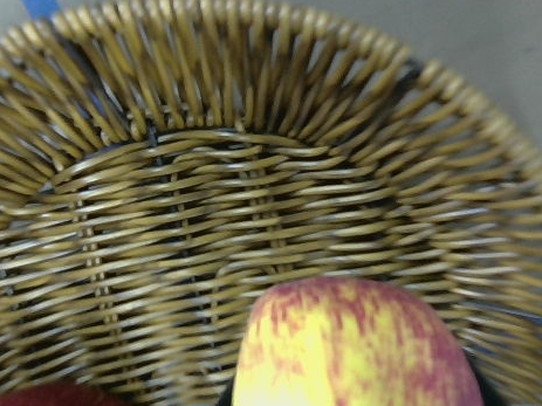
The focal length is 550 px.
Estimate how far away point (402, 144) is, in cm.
17.6
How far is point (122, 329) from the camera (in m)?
0.209
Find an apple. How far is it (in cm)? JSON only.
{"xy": [357, 384], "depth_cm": 10.9}
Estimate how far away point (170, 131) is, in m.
0.189
